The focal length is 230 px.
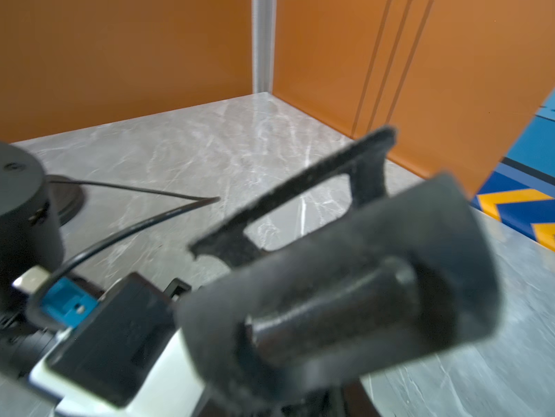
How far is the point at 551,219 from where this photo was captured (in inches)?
13.34

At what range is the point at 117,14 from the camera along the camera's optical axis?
0.457 m

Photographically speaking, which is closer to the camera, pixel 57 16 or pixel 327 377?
pixel 327 377

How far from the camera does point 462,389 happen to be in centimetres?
20.5

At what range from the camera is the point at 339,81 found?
0.535 metres

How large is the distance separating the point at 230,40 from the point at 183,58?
0.135 metres

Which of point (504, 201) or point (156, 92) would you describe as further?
point (156, 92)

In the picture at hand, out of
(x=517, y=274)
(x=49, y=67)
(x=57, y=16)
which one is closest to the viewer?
(x=517, y=274)

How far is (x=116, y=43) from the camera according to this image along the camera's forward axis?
47.9cm

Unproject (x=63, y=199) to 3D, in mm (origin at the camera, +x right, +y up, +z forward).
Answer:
(-278, 11, 319)

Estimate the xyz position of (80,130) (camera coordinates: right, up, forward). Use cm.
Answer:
(-38.5, 14.3, 47.4)

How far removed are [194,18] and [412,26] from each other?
46.3 cm

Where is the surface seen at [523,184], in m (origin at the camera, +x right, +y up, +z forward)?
(0.390, 0.036, 0.349)

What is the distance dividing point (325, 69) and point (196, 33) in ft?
1.036

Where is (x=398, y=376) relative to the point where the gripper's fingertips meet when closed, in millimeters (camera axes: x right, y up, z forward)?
(105, -94, 114)

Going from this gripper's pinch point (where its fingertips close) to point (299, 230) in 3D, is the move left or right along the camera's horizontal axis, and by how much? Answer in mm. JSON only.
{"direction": "right", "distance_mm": 26}

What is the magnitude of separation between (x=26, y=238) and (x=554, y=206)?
57.8 cm

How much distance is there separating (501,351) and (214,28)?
748 mm

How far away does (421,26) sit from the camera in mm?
374

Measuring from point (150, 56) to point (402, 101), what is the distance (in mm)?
544

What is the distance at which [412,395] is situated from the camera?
0.201 m

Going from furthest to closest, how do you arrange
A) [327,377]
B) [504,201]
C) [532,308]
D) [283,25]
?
[283,25], [504,201], [532,308], [327,377]

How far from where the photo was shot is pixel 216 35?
0.584 metres

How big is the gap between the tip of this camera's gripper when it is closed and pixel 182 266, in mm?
215

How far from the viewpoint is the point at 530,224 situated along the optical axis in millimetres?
361

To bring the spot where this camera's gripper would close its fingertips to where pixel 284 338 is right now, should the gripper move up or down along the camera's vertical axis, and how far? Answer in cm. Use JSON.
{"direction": "up", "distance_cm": 2.3}

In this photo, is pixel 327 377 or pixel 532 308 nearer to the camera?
pixel 327 377
